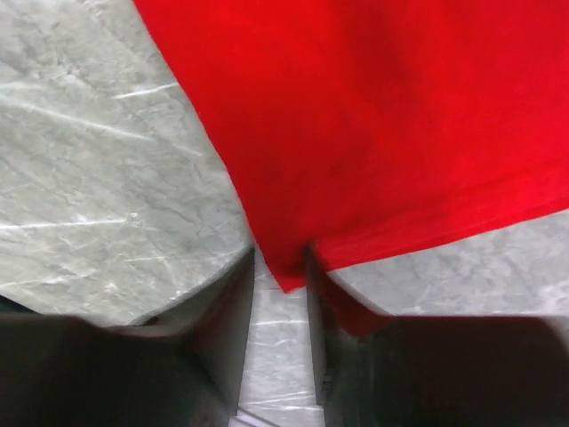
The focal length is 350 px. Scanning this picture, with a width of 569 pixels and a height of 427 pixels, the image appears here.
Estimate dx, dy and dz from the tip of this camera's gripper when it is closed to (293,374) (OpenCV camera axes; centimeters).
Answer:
(0.7, 10.1, 10.7)

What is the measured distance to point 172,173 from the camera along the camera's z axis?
0.117 m

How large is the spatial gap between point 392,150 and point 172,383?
0.091 m

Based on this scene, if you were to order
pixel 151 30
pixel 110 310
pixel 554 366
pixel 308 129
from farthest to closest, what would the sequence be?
1. pixel 110 310
2. pixel 308 129
3. pixel 151 30
4. pixel 554 366

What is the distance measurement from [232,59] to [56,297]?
0.484ft

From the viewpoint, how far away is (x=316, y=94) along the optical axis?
3.86 inches

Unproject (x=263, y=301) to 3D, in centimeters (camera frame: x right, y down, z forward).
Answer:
(-1.4, 4.6, 17.8)

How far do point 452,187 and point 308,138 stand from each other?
0.059 meters

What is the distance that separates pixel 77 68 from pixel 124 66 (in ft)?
0.039

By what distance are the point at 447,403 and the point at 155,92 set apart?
9.7cm

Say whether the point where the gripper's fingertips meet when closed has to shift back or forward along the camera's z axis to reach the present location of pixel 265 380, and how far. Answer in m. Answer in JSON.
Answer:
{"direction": "forward", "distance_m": 0.111}

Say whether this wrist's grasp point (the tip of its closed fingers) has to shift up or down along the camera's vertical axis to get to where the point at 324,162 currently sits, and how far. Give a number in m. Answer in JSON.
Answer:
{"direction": "up", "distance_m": 0.035}

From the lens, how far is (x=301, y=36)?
8.7cm

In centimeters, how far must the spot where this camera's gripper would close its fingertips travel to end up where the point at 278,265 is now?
0.7

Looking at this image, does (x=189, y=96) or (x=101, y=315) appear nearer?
(x=189, y=96)

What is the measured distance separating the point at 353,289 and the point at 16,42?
156 millimetres

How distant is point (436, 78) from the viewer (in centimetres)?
9.6

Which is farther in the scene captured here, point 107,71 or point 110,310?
point 110,310

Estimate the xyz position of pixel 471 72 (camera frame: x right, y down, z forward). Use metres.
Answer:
(0.050, -0.038, 0.096)

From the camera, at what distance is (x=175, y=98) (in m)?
0.098

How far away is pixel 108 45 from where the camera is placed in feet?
0.284

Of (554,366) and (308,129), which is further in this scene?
(308,129)

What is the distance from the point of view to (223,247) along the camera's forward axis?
0.146 metres

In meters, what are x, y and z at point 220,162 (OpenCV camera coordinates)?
(-0.023, -0.016, 0.115)

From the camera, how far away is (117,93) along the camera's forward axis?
96mm

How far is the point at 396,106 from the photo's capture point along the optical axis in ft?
0.334

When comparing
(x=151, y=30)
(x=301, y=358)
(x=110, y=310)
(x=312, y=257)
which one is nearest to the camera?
(x=151, y=30)
